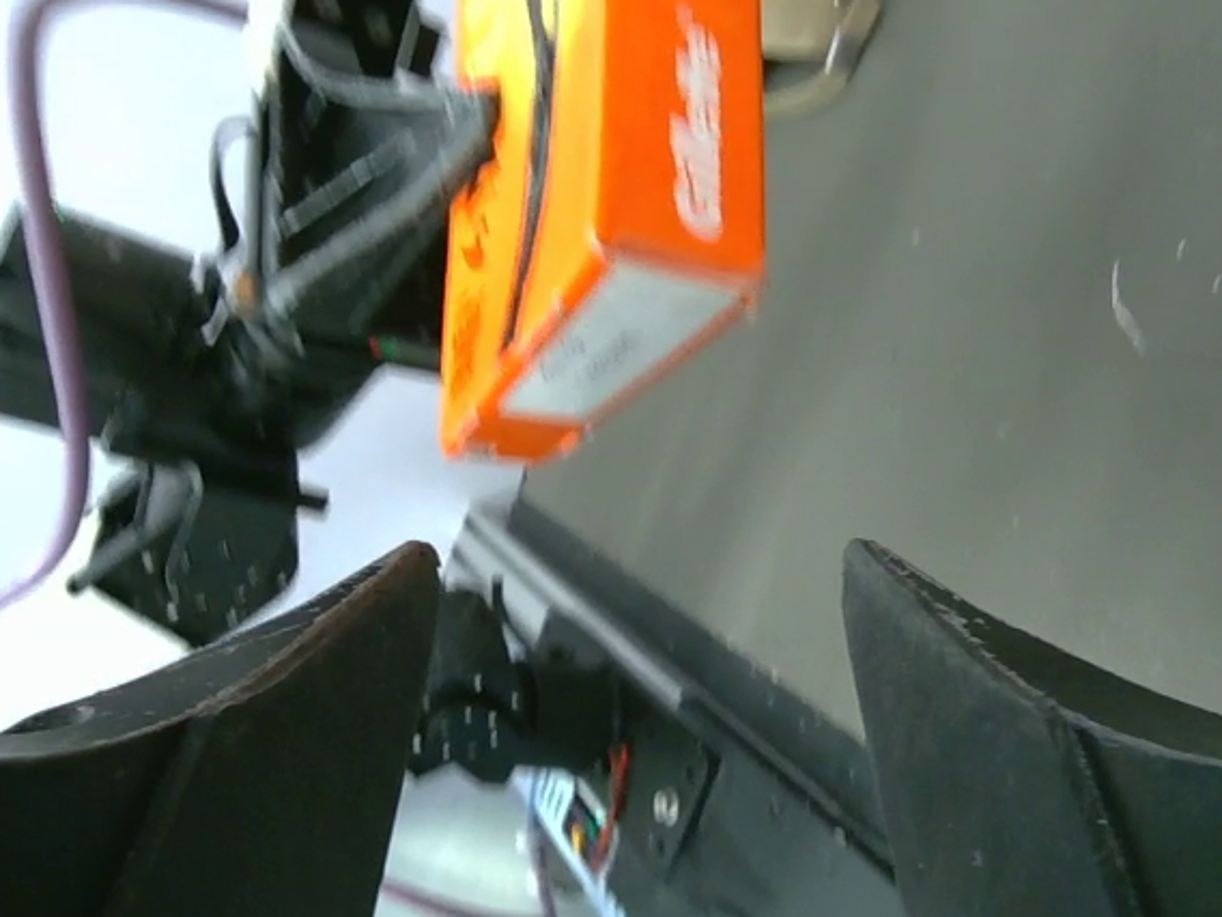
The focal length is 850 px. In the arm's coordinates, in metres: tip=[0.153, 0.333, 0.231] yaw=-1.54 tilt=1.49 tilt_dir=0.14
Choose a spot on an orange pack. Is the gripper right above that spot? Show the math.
Orange pack: at (609, 231)
Where the gripper would land: (1190, 731)
Offset right in the picture ≈ 0.052 m, ignoring height (the point only appears left of the landing spot because of the viewpoint)
Offset up in the picture ≈ 0.010 m
Picture right, in the arm's axes = (cos(yaw), sin(yaw)) = (cos(-1.54), sin(-1.54)) = (0.031, -1.000)
Picture up, in the arm's axes = (-sin(yaw), cos(yaw)) = (1.000, 0.031)
Move = offset right × picture right + offset up × picture up = 0.052 × (0.031, -1.000) + 0.010 × (1.000, 0.031) = (0.012, -0.052) m
Goal = tip + move = (0.153, 0.333) + (0.012, -0.052) = (0.165, 0.281) m
Length of the move = √(0.012² + (-0.052)²) = 0.053 m
Lined up (within 0.02 m)? 0.053 ≥ 0.02, so no
